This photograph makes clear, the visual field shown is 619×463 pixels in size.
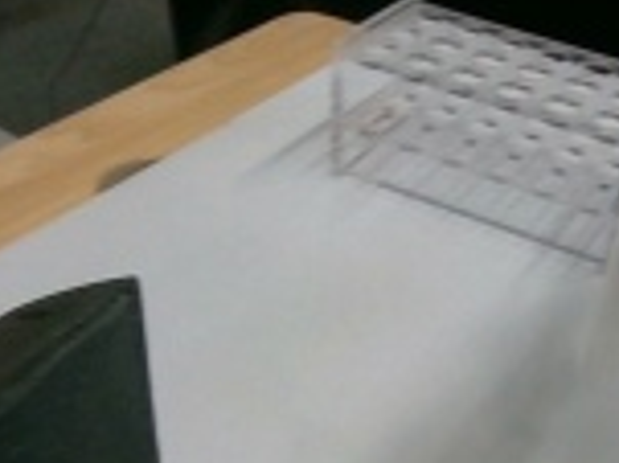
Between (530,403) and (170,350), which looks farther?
(170,350)

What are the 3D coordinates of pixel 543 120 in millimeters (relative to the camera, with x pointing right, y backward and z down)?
(105, -392, -50)

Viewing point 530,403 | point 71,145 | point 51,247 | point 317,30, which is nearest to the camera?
point 530,403

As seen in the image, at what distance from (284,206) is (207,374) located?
4.64 inches

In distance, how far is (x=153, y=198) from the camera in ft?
1.50

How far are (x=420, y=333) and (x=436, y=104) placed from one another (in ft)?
0.37

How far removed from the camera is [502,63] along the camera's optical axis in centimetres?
42.8

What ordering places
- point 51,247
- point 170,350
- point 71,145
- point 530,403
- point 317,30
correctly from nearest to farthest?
1. point 530,403
2. point 170,350
3. point 51,247
4. point 71,145
5. point 317,30

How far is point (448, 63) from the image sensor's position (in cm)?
42.5

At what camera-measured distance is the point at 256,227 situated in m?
0.44

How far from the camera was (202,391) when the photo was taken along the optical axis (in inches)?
13.78

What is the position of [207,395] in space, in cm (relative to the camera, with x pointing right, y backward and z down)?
(-3.7, -34.9, 6.2)

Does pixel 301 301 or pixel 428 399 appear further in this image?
pixel 301 301

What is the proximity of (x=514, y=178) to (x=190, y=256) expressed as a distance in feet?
0.50

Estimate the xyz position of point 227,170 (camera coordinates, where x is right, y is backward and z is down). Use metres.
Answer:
(-0.039, -0.478, -0.031)

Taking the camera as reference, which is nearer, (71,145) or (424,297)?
(424,297)

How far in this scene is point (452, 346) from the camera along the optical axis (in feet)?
1.20

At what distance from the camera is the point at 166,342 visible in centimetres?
37.3

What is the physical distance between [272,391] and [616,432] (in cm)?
13.3

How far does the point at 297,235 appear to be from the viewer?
1.414 feet

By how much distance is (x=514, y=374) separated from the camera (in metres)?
0.35

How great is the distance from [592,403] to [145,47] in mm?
1845

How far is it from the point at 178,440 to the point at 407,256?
0.466 ft
